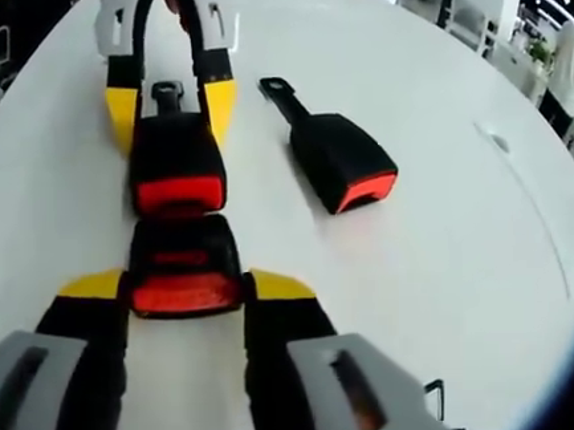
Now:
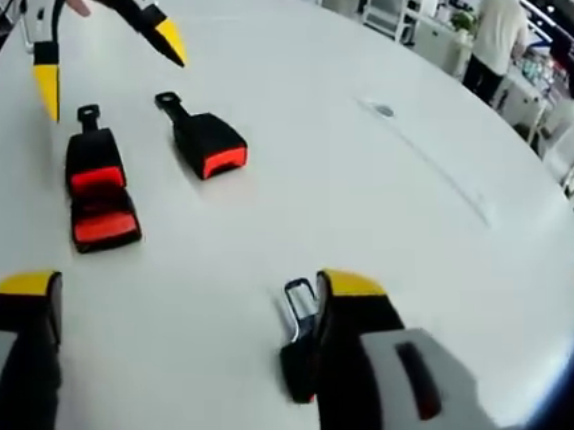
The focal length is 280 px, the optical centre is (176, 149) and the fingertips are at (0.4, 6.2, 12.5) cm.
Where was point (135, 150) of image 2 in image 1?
[233, 145]
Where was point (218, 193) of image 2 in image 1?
[350, 235]
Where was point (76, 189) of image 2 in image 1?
[144, 204]
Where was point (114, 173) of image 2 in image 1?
[210, 187]
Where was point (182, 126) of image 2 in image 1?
[304, 132]
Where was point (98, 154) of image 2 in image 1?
[185, 152]
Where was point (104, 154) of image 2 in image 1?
[193, 153]
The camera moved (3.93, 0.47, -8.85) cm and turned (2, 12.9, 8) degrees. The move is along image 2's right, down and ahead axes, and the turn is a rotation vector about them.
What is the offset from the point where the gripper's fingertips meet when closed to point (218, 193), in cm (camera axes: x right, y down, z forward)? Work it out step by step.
Same point in image 1: (350, 235)
Lens distortion: too large to triangulate
Depth ~ 24.3 cm
Right of the camera = (x - centre x) * depth / focal length = (218 - 176) * 24.3 / 280 = 3.6 cm
Down from the camera = (y - centre y) * depth / focal length = (193 - 149) * 24.3 / 280 = 3.8 cm
Offset = (right, down, depth) - fingertips = (3.6, 3.8, 24.3) - (0.4, 6.2, 12.5) = (3.2, -2.4, 11.8) cm
Between the fingers? no
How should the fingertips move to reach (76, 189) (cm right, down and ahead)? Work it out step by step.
Same point in image 1: (144, 204)
Lens distortion: small
Corrected for the turn = (144, 204) rotated by (-2, -12.9, -8) degrees = (86, 226)
Disparity in y = 226 - 189 = 37 px
Pixels from centre = 226 - 149 = 77 px
Depth = (focal length * move down - pixels from centre * move ahead) / disparity = (280 * 0.47 - 77 * (-8.85)) / 37 = (131.6 - (-681.45)) / 37 = 813.05 / 37 = 22.0 cm
Right of the camera ~ -8.3 cm
Down from the camera ~ 3.2 cm
Offset = (right, down, depth) - fingertips = (-8.3, 3.2, 22.0) - (0.4, 6.2, 12.5) = (-8.7, -3.0, 9.5) cm
Between the fingers? no
